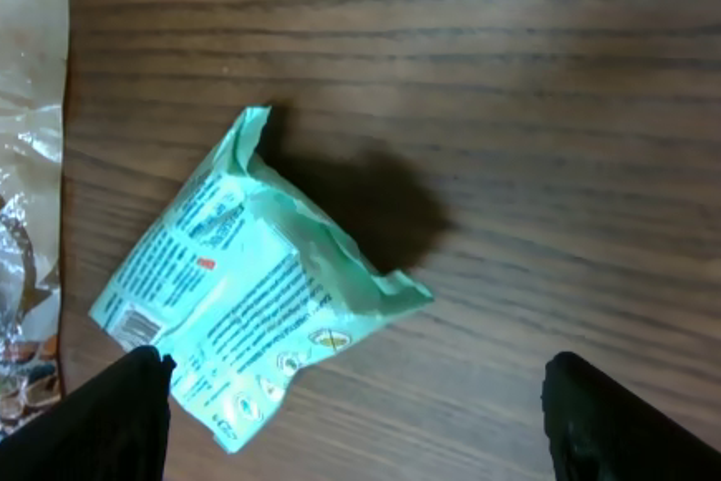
Scanning the image like a line of English text, which would you come to first, the packet at x=246, y=287 or the barcode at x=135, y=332?
the barcode

After a horizontal flip of the picture, which one should I tell a viewer is the leftmost, the packet at x=246, y=287 or the barcode?
the packet

